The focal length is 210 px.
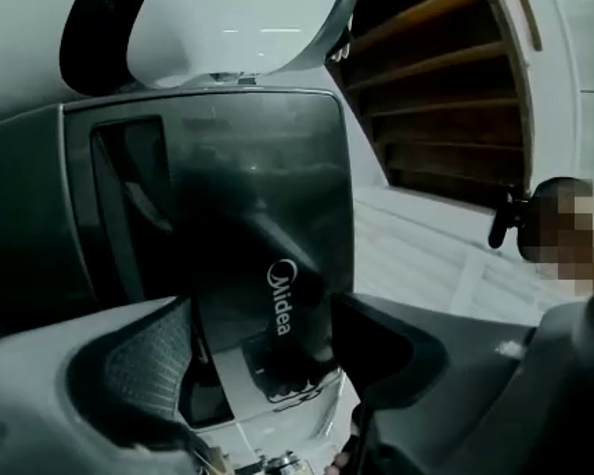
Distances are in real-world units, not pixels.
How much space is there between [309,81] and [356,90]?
41.4 centimetres

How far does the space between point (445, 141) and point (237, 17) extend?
150.4 cm

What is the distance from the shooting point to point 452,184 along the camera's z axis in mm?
1502

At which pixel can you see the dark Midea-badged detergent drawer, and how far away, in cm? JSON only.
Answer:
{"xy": [285, 262], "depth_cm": 9.5}

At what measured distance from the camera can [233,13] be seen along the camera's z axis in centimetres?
16.9

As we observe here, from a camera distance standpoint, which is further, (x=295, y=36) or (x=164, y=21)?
(x=295, y=36)

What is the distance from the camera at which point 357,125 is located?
5.404 ft

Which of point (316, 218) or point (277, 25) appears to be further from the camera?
point (277, 25)

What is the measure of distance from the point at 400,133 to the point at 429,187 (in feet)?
1.82

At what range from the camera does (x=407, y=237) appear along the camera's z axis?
2148 millimetres

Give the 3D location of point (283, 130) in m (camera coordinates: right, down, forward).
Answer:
(-0.005, -0.044, 0.079)

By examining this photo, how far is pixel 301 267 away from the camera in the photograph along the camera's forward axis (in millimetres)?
100

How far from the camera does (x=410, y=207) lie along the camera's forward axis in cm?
176.4

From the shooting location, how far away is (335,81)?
4.570 feet

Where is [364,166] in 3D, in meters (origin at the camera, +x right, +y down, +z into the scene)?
(0.654, -0.643, 1.887)

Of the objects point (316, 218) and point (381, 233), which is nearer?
point (316, 218)

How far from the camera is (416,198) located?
1681 mm

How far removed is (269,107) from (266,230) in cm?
5.1
